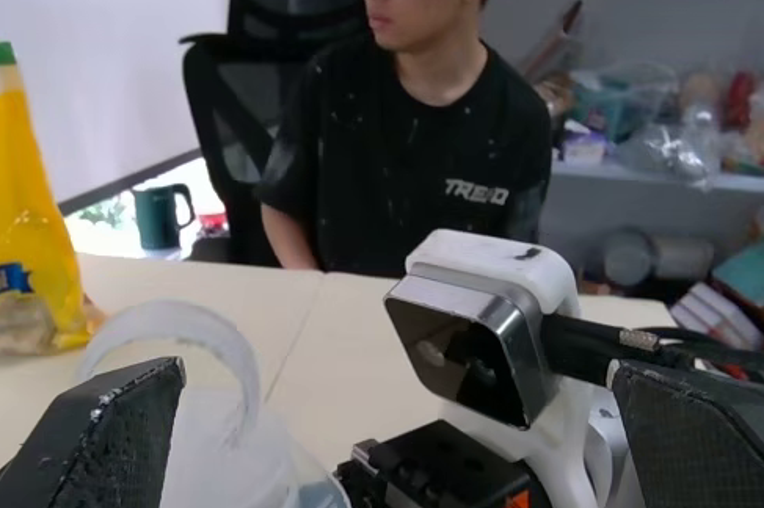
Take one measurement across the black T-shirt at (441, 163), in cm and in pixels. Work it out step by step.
Actual span ≈ 40.9 cm
Edges: (274, 145), (548, 176)
Span in the image = sqrt((548 - 274)^2 + (176 - 145)^2) = 276 px
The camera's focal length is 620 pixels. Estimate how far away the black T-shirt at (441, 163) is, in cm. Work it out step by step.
Distance = focal length * actual span / span in the image = 620 * 40.9 / 276 = 91.9 cm
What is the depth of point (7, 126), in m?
0.447
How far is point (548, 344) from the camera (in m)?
0.152
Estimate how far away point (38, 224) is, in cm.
48.5
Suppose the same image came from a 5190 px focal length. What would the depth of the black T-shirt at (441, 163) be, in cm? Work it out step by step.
Distance = focal length * actual span / span in the image = 5190 * 40.9 / 276 = 769.1 cm
